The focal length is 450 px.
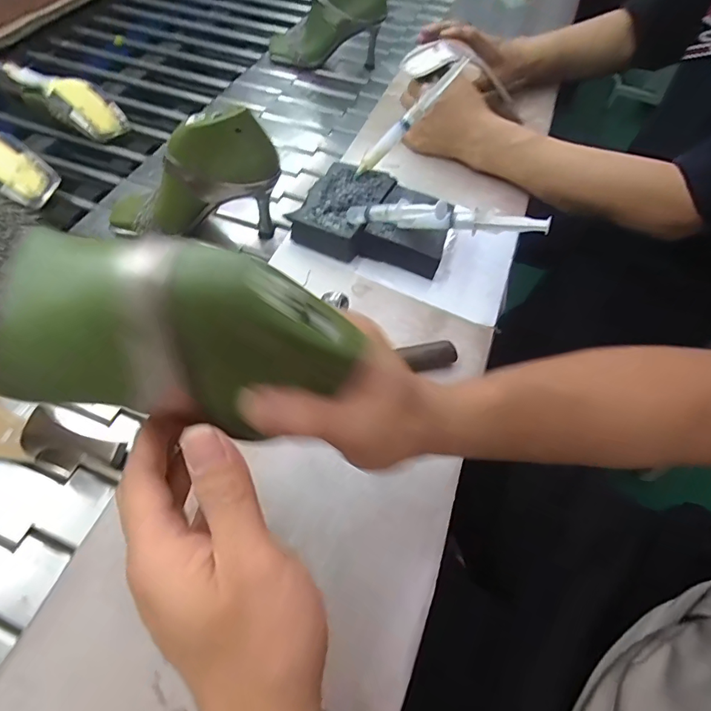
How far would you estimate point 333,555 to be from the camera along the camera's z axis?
12.95 inches

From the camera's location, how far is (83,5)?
1012mm

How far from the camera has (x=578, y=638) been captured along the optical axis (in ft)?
1.488

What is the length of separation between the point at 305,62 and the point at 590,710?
3.318 ft

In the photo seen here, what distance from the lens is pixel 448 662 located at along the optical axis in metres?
0.457

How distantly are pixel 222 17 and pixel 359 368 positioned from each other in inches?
44.75

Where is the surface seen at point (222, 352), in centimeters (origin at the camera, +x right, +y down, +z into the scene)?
(-5.7, -0.1, 18.7)

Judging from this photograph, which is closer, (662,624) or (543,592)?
(662,624)

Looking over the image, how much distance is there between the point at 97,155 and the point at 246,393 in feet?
2.348

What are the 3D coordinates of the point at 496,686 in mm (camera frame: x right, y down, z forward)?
(141, 335, 443)

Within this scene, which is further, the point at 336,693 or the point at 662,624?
the point at 662,624

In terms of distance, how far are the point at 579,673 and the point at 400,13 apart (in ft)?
4.152

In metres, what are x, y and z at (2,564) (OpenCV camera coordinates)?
(-0.293, 0.174, 0.343)

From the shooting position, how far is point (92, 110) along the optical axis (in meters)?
0.685

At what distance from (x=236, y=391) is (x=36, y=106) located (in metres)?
0.756

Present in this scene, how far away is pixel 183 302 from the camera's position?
180mm

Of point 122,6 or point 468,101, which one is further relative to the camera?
point 122,6

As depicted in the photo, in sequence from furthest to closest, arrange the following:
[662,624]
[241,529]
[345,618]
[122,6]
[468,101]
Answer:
[122,6] > [468,101] > [662,624] > [345,618] > [241,529]

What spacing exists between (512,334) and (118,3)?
3.788 ft

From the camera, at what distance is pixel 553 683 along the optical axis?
1.437 feet

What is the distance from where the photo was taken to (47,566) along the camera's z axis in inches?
13.61

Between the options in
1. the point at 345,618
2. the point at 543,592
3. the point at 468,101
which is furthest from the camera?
the point at 468,101

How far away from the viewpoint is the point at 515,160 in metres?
0.585
